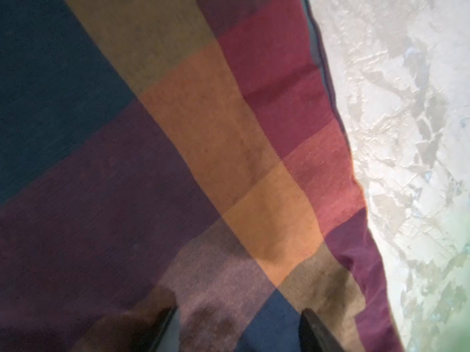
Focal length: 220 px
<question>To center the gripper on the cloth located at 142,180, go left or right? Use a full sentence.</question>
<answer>To line up with the cloth located at 142,180, the gripper must shift left.</answer>
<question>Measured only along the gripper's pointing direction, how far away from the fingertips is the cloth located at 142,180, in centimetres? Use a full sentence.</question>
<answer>The along-axis distance from the fingertips to the cloth located at 142,180 works out to 1.5 centimeters.</answer>
